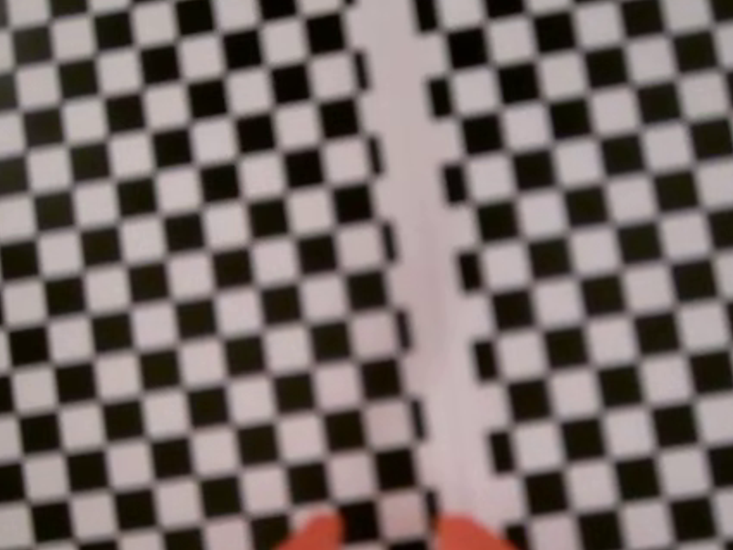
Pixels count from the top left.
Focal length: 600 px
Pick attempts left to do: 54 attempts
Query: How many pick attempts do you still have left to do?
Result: 54 attempts
Query: Where along the depth axis is the spot at pixel (499, 64), counting from the camera (cm)? Number only.
Result: 9.0
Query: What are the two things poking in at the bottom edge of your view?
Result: They are orange-red tips that look like the fingers of my gripper.
Query: From the camera, how far is the pale seam strip @ (409, 221) (cm)? Number only.
Result: 9.1
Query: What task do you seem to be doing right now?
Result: No clear task is visible, as my gripper is just over a patterned surface with nothing being handled.
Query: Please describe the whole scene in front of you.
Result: The view is filled by a black and white checkered surface, slightly tilted and a little blurry. A plain pale band runs from top to bottom and breaks up the pattern. Two orange-red tips poke in at the bottom edge, and no loose objects are in sight.
